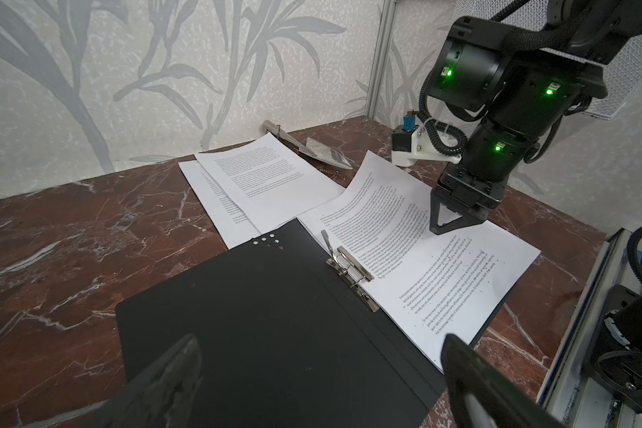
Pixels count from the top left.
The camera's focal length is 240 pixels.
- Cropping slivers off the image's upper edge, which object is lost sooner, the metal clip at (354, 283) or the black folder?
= the metal clip
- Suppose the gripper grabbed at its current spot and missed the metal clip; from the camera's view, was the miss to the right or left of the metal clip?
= left
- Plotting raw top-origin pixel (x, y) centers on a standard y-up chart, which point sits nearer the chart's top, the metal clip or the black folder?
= the black folder
